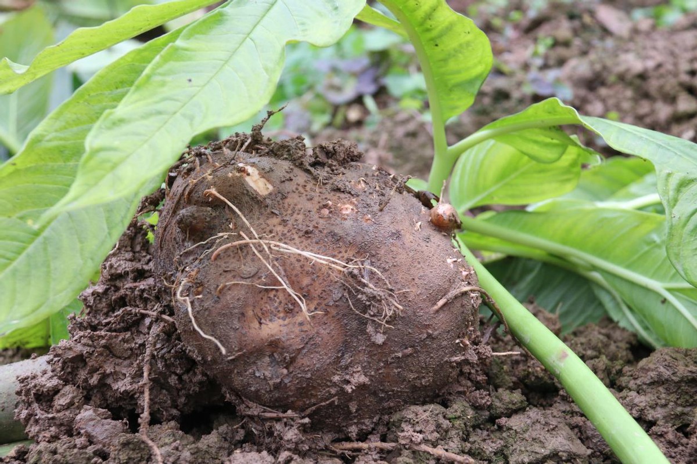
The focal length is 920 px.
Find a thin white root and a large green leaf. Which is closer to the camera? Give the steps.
Thin white root: pixel (330, 264), depth ≈ 34.2 cm
Large green leaf: pixel (509, 177), depth ≈ 45.6 cm
Comparison: 34.2 < 45.6
Answer: thin white root
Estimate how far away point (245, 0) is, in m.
0.326
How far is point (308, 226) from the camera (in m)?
0.349
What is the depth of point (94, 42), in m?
0.334
